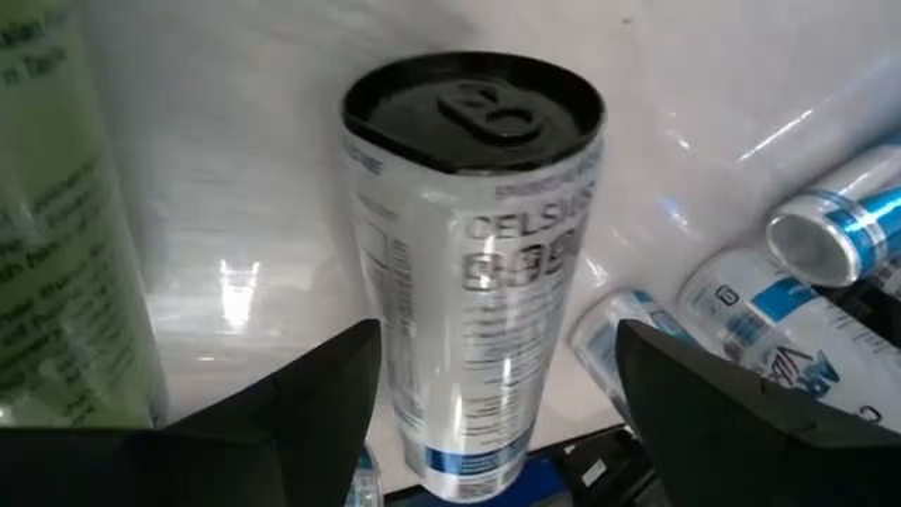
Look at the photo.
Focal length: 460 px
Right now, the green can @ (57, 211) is 3.3 inches from the gripper tips.
